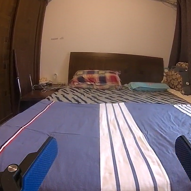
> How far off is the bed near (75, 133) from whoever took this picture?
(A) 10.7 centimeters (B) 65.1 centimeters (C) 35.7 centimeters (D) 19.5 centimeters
(B) 65.1 centimeters
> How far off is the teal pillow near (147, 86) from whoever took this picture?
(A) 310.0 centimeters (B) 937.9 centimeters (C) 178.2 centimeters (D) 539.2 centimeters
(C) 178.2 centimeters
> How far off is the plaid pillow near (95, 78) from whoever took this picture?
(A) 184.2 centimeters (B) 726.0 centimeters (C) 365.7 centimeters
(A) 184.2 centimeters
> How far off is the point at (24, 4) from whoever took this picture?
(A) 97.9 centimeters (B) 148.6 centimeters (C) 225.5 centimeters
(B) 148.6 centimeters
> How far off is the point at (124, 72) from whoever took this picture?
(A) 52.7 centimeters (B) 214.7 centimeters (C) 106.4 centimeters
(B) 214.7 centimeters
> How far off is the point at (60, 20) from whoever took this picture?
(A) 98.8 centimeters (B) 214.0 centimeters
(B) 214.0 centimeters
